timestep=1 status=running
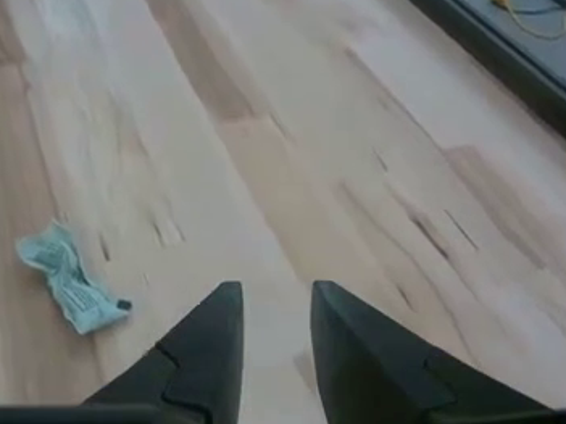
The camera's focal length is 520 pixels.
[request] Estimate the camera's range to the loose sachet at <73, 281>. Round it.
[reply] 8 inches
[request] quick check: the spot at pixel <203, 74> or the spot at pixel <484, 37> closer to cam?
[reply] The spot at pixel <203, 74>
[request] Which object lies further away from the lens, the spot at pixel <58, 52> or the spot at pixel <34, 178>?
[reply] The spot at pixel <58, 52>
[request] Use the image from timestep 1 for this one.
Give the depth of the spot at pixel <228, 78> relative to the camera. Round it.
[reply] 13 inches
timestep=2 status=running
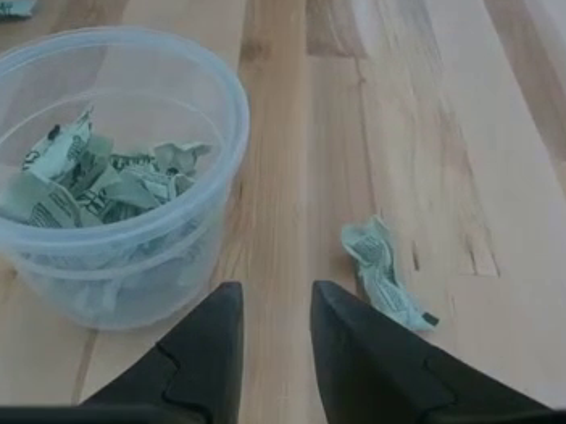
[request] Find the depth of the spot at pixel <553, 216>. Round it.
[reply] 11 inches
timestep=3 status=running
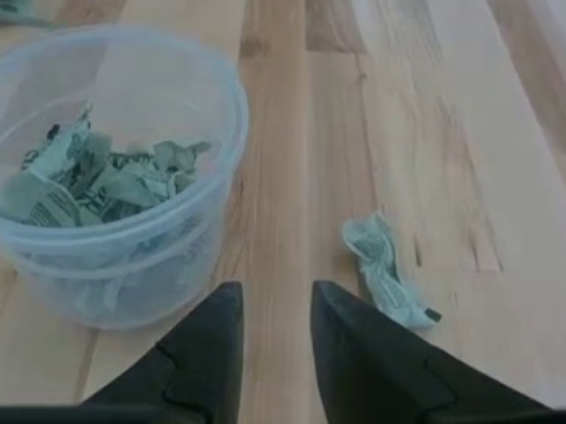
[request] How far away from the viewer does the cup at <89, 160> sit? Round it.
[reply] 8 inches
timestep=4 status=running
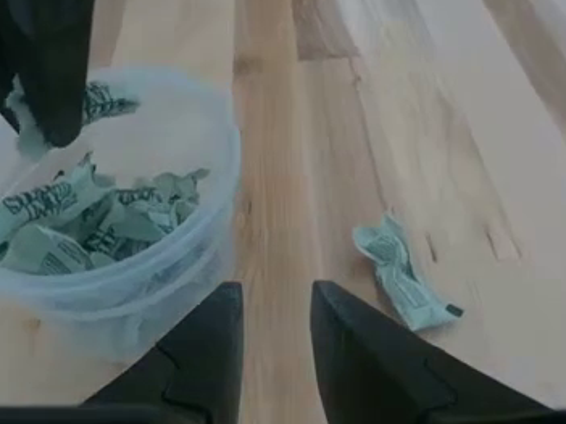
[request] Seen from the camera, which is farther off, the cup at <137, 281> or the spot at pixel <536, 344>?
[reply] The spot at pixel <536, 344>
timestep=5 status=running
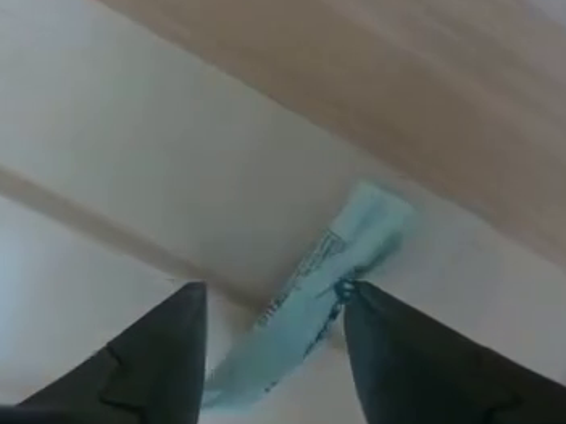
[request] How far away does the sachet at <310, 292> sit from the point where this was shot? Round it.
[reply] 5 inches
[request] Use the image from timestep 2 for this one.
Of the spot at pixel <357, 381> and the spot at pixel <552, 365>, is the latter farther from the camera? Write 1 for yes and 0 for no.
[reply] 1
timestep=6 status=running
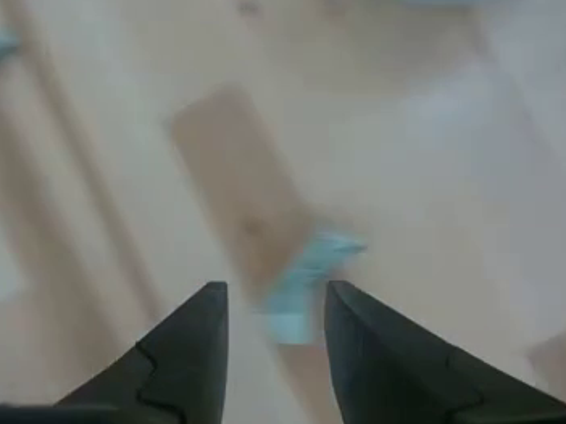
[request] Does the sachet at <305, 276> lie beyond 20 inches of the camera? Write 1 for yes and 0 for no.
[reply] 0
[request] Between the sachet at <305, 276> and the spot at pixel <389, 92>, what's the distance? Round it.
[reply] 3 inches
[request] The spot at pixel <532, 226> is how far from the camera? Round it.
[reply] 9 inches
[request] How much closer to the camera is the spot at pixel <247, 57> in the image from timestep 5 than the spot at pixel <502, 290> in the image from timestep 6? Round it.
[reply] 5 inches
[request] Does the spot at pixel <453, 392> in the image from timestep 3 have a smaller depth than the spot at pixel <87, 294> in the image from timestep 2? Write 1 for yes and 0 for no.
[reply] 1
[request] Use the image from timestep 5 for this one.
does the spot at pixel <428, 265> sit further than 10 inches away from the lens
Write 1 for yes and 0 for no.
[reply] 0
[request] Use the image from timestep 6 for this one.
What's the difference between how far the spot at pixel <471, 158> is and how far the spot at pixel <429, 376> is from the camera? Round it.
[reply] 6 inches
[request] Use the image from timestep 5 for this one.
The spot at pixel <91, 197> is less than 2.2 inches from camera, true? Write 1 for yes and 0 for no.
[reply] 0
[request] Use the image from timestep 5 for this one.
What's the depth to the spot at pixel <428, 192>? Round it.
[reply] 4 inches
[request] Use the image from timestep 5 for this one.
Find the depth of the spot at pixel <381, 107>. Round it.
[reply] 4 inches
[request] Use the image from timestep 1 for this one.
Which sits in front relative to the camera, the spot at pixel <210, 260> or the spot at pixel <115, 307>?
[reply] The spot at pixel <115, 307>
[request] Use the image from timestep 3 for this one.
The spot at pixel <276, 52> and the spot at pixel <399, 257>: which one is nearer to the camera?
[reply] The spot at pixel <399, 257>
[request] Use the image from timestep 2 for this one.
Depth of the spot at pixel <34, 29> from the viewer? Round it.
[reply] 14 inches
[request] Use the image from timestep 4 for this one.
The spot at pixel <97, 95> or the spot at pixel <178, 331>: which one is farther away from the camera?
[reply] The spot at pixel <97, 95>
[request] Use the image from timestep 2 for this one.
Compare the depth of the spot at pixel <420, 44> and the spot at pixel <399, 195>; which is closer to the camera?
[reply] The spot at pixel <399, 195>
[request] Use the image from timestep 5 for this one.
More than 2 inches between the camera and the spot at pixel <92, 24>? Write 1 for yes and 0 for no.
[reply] 1
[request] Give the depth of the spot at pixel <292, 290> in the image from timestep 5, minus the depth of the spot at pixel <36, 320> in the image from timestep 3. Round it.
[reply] -4 inches
